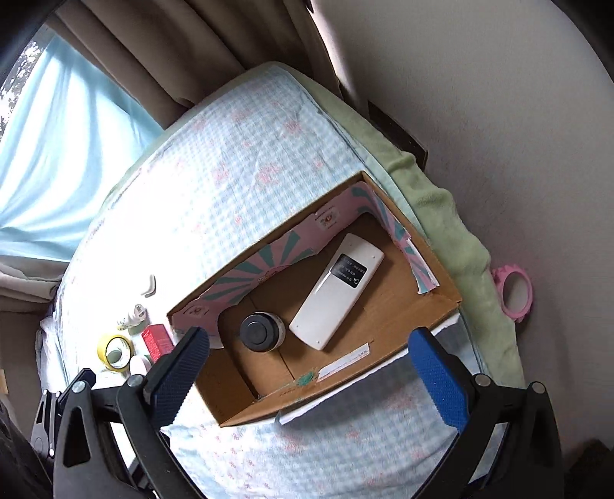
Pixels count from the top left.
How much further from the camera does the point at <162, 192> appear to be than the point at <309, 219> (cm)?
Answer:
approx. 22.1 cm
How much further from the camera does the point at <246, 460> appear to be than the point at <340, 373> (cm)?
Answer:
approx. 8.8 cm
How much further from the camera does the point at <292, 72> appear to be than the point at <481, 358> (cm)?
Answer:
approx. 20.4 cm
How much is the distance from the point at <309, 219> to the point at <162, 192> (cm)?
Answer:
approx. 43.4 cm
What's the camera depth reading for the point at <224, 209> (cm)?
Answer:
approx. 39.9 cm
The point at <481, 358> from the point at <246, 460>, distance (cm)?
Answer:
approx. 41.8 cm
If I drew a straight line from the point at <292, 72> to the point at <340, 373>, how long would it be (cm)?
Answer:
approx. 62.0 cm
